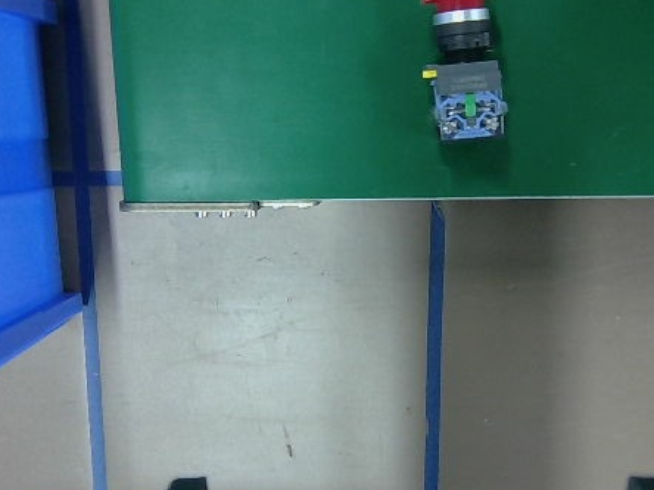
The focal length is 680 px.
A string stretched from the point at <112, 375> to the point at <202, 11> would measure 26 centimeters.
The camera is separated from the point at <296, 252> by 47 centimeters.
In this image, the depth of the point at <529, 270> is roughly 46 centimeters.
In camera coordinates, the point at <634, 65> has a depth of 37 centimeters.
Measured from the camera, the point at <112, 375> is 49 centimeters away.
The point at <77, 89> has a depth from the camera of 46 centimeters.
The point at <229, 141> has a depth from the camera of 39 centimeters.
